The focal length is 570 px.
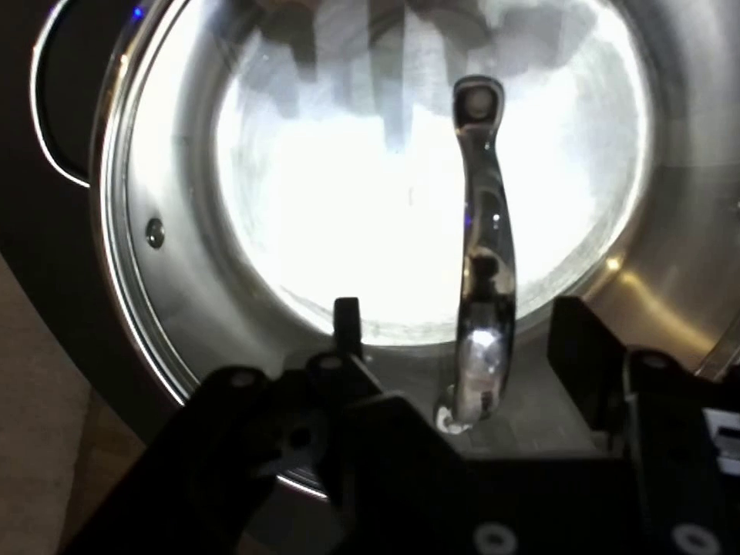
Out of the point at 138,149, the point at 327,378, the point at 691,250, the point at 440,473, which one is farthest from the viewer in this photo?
the point at 691,250

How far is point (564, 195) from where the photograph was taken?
310 millimetres

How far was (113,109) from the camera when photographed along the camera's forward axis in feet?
0.602

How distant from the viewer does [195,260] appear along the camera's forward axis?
0.951 feet

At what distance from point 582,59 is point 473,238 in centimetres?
17.8

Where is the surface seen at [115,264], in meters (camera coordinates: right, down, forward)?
(-0.093, -0.005, 0.205)

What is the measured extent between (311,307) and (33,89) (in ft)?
0.598

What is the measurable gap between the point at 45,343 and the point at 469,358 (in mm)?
1390

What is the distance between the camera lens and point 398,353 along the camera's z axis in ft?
1.126

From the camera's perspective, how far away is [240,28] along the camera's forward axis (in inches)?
10.89

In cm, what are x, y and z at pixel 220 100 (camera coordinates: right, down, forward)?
(-7.8, -9.2, 29.2)

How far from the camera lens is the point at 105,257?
0.202 m

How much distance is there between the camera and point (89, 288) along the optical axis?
1.116 feet

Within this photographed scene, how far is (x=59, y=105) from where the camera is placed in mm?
292

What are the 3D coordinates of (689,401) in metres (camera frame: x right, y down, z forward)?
(0.059, 0.023, 0.107)

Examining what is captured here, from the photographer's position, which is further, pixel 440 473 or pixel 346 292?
pixel 346 292

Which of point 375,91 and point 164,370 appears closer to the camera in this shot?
point 164,370

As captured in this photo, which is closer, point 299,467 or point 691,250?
point 299,467

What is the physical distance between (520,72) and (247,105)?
5.52 inches

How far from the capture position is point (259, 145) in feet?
0.994

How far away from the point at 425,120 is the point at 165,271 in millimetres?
152

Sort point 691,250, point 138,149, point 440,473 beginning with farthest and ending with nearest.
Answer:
point 691,250 > point 138,149 > point 440,473

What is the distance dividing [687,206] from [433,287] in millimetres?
135
